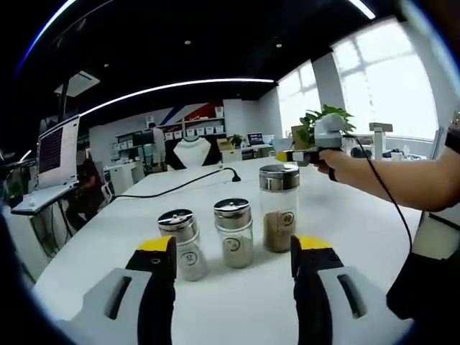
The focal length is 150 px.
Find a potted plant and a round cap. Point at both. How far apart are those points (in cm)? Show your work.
Potted plant: at (302, 133), depth ≈ 89.2 cm
Round cap: at (277, 177), depth ≈ 17.7 cm
Offset in the image plane ≈ 46.9 cm
Depth offset = 89.2 - 17.7 = 71.5 cm
Total distance = sqrt(offset in the image plane^2 + depth offset^2) = sqrt(46.9^2 + 71.5^2) = 85.5 cm
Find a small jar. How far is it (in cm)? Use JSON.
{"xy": [232, 212], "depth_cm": 16.2}
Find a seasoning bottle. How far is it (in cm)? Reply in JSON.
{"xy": [177, 223], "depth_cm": 14.2}
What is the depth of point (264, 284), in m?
0.142
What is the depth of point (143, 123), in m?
4.591
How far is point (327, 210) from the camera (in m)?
0.287
